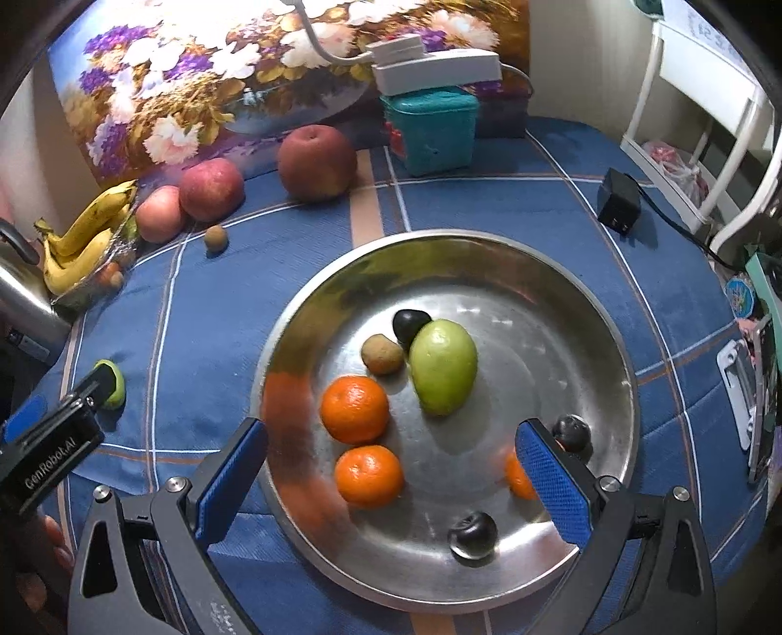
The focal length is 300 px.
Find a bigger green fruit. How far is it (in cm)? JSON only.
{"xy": [444, 367], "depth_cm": 15.2}
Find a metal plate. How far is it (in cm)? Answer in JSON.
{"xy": [577, 303], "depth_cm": 16.9}
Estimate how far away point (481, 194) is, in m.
0.250
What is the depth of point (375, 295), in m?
0.202
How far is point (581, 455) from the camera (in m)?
0.148
